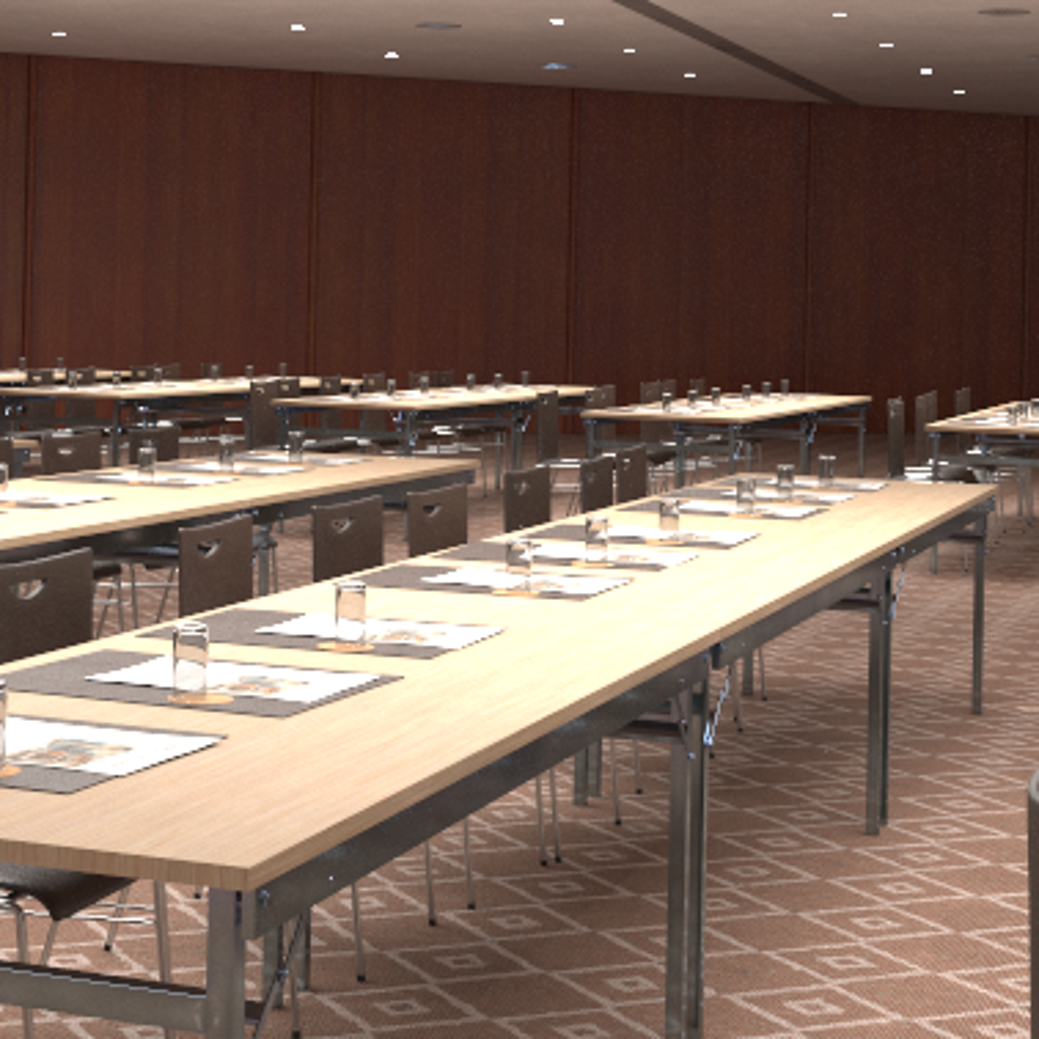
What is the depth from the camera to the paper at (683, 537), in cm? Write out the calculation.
Edge pixels: (609, 530), (758, 535)
True size parallel to the image plane ~ 40.8 cm
Size in the image = sqrt((758 - 609)**2 + (535 - 530)**2) = 149 px
Focal length ~ 2440 px
Depth = focal length * true size / size in the image = 2440 * 40.8 / 149 = 668.1 cm
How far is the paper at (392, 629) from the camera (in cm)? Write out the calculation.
Edge pixels: (265, 626), (484, 640)
True size parallel to the image plane ~ 41.1 cm
Size in the image = sqrt((484 - 265)**2 + (640 - 626)**2) = 219 px
Depth = focal length * true size / size in the image = 2440 * 41.1 / 219 = 457.9 cm
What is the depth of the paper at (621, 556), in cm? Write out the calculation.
Edge pixels: (531, 549), (695, 559)
True size parallel to the image plane ~ 40.7 cm
Size in the image = sqrt((695 - 531)**2 + (559 - 549)**2) = 164 px
Depth = focal length * true size / size in the image = 2440 * 40.7 / 164 = 605.5 cm
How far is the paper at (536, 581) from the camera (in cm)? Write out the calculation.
Edge pixels: (425, 575), (620, 586)
True size parallel to the image plane ~ 43.4 cm
Size in the image = sqrt((620 - 425)**2 + (586 - 575)**2) = 195 px
Depth = focal length * true size / size in the image = 2440 * 43.4 / 195 = 543.1 cm
